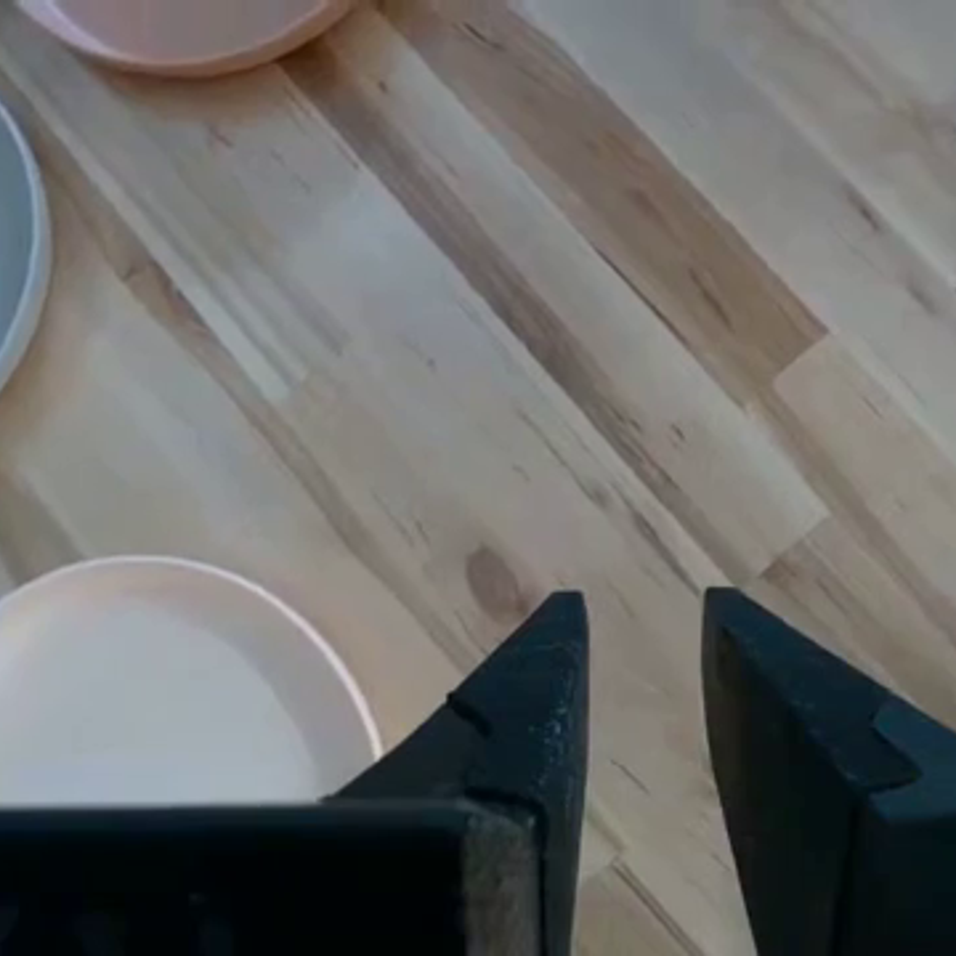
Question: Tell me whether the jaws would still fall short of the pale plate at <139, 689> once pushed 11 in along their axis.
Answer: No.

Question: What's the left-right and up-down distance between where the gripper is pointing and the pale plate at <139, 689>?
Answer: Left by 6.7 in, then down by 5.2 in.

